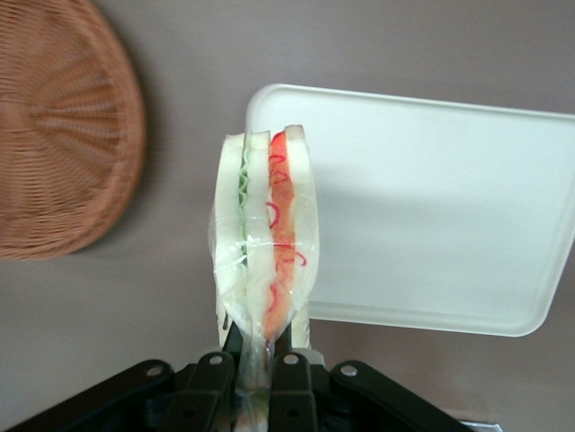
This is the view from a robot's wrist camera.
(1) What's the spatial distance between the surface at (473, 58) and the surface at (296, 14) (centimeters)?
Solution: 18.5
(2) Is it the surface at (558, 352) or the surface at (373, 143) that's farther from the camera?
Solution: surface at (558, 352)
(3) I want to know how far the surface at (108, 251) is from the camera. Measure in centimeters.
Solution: 42.0
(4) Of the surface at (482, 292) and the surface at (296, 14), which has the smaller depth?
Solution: surface at (296, 14)
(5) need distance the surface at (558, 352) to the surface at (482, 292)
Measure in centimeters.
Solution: 13.9
